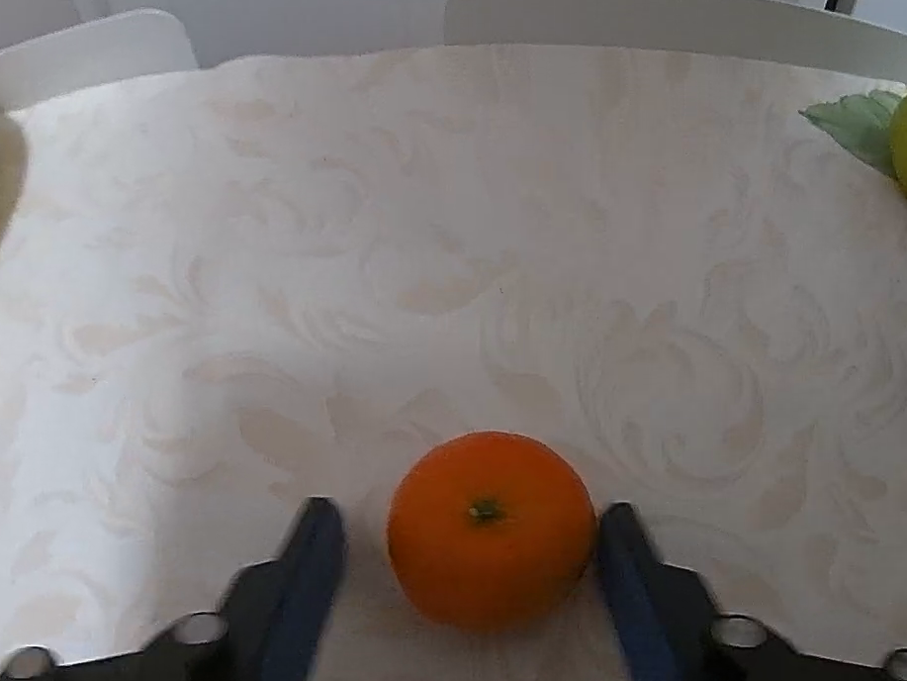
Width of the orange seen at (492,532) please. 3.7 cm
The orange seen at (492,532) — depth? 9.6 cm
